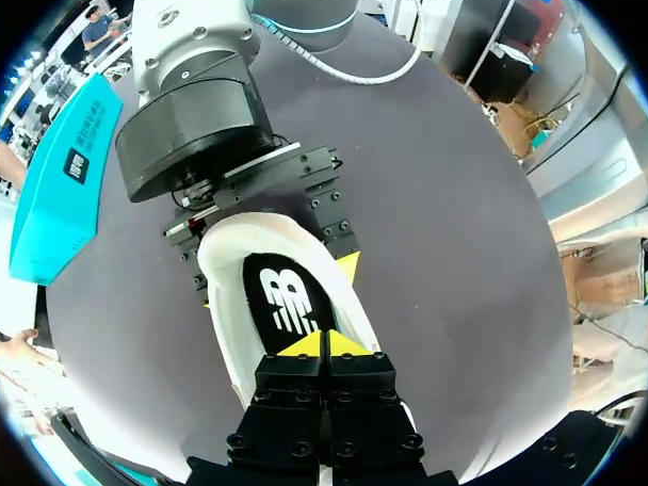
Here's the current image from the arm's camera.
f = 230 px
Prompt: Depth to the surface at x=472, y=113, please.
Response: 25.1cm

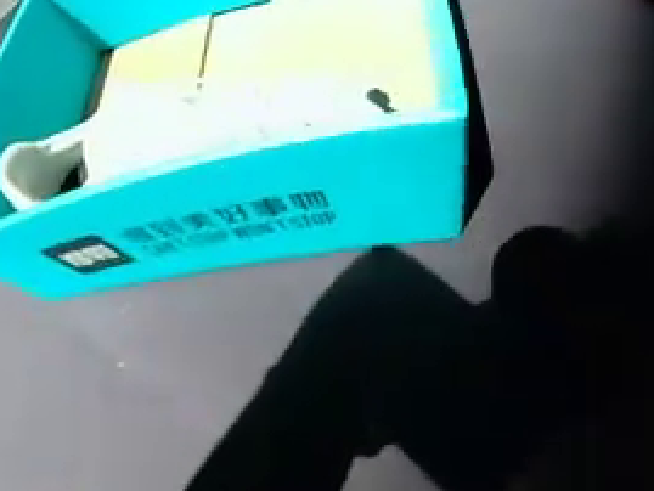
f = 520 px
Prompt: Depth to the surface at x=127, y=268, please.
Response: 37.3cm

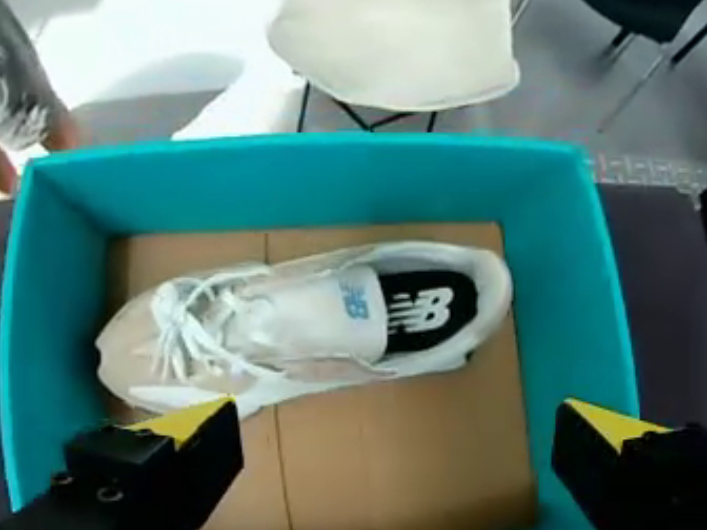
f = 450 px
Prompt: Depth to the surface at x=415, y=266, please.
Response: 30.9cm

